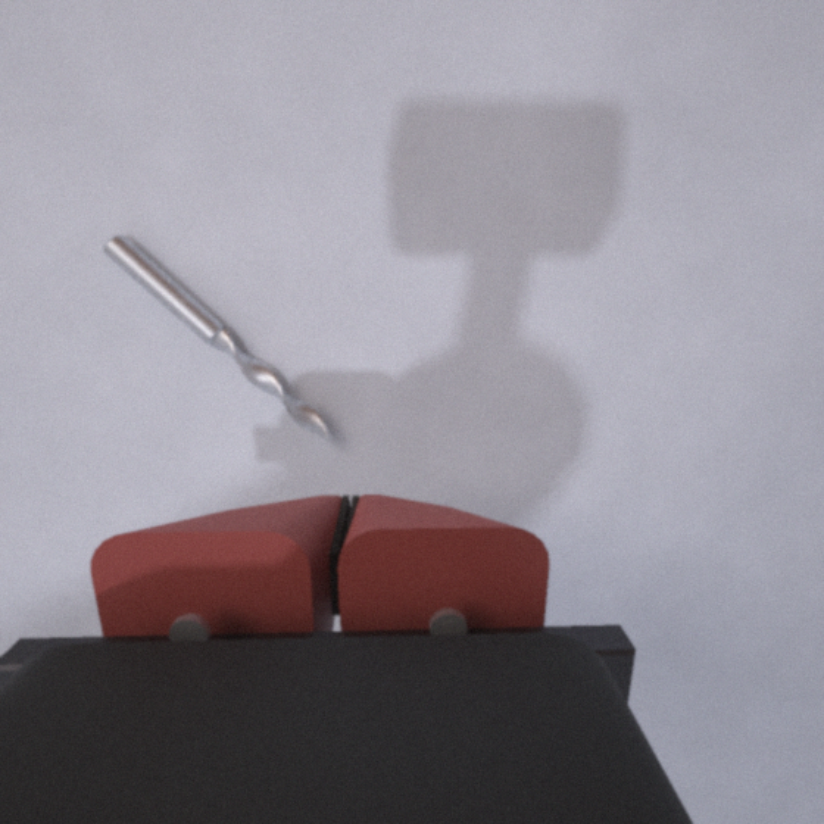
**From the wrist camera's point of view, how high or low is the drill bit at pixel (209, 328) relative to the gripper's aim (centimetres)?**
Up: 4.0cm

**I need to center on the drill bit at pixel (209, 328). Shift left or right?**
Left

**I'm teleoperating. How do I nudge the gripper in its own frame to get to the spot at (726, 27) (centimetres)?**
Right: 9.6cm, up: 11.6cm, forward: 4.1cm

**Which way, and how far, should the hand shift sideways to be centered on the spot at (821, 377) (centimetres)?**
Right: 14.5cm

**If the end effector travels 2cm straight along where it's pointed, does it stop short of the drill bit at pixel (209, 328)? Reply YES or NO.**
YES

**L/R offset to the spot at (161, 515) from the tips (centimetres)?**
Left: 6.7cm

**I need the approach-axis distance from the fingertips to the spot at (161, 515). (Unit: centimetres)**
Around 4.7cm

